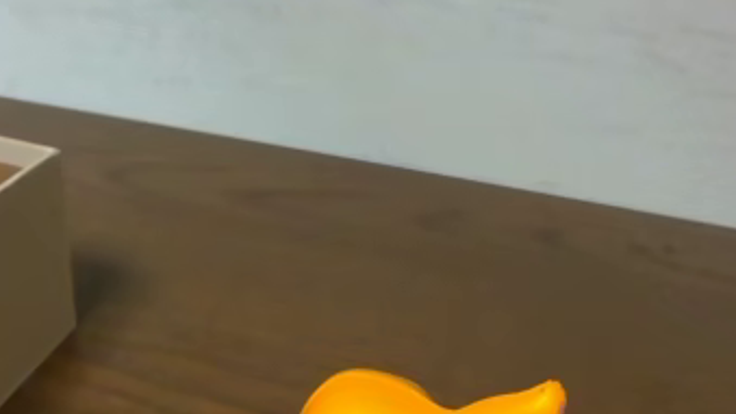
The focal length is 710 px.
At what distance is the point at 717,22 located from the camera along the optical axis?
1.792ft

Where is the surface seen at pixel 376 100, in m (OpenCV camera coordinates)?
(0.007, -0.088, 0.603)

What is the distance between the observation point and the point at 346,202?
1.808ft

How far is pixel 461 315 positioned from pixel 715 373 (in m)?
0.16

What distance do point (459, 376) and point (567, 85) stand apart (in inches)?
11.57

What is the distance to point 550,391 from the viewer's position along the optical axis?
0.25 metres

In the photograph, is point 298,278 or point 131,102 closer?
point 298,278

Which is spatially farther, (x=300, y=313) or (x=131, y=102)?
(x=131, y=102)

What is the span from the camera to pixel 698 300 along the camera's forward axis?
495mm

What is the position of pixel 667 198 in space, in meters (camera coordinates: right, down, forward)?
(0.256, -0.006, 0.612)

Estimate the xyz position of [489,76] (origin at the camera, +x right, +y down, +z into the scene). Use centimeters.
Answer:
(9.8, -10.4, 58.4)

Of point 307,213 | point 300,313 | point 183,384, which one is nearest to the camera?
point 183,384

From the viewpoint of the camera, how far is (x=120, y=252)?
444 mm

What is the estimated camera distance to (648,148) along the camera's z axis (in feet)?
1.95

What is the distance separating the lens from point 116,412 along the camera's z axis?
0.32m

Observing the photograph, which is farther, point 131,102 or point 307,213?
point 131,102

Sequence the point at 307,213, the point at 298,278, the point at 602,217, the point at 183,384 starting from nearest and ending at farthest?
the point at 183,384
the point at 298,278
the point at 307,213
the point at 602,217

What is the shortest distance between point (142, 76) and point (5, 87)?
0.436ft

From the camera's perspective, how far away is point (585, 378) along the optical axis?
0.40 meters

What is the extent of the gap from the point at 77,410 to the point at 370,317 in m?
0.17

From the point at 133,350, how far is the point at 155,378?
0.088 feet

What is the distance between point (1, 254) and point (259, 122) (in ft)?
1.15

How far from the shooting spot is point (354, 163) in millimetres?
622
